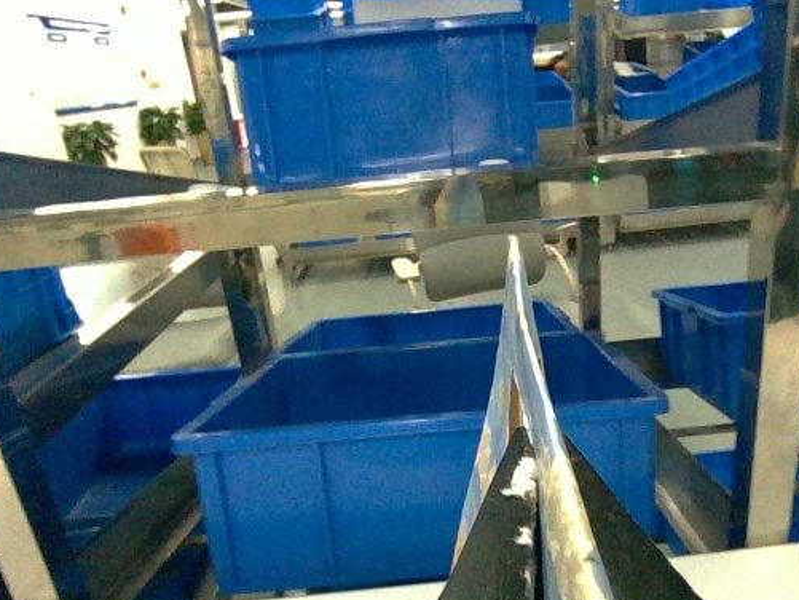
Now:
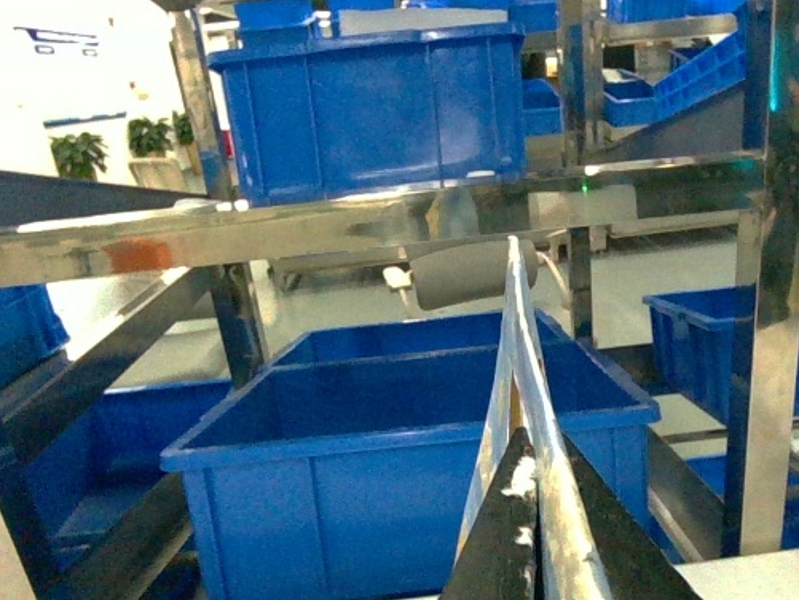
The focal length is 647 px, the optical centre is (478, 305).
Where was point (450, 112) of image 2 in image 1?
[463, 101]
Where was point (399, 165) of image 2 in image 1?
[411, 154]
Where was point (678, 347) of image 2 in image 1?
[687, 341]
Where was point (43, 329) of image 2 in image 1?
[57, 313]
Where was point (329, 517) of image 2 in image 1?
[337, 503]
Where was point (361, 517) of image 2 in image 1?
[369, 504]
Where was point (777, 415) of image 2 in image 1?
[787, 409]
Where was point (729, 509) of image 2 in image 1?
[737, 503]
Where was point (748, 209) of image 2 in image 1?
[762, 201]
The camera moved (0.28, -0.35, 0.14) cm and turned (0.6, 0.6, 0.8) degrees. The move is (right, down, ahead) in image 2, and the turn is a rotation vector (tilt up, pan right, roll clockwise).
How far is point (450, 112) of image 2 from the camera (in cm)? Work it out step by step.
In image 1: (463, 101)
Lens distortion: small
With the camera's turn undone = (463, 101) rotated by (-0.6, -0.6, -0.8) degrees = (453, 109)
Shift in x = 453 - 450 = 3 px, too small to triangulate
Estimated depth ≈ 71.6 cm
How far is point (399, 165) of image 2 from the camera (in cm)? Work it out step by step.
In image 1: (411, 154)
Lens distortion: small
With the camera's turn undone = (411, 154) rotated by (-0.6, -0.6, -0.8) degrees = (402, 162)
Shift in x = 402 - 399 = 3 px, too small to triangulate
Estimated depth ≈ 72.7 cm
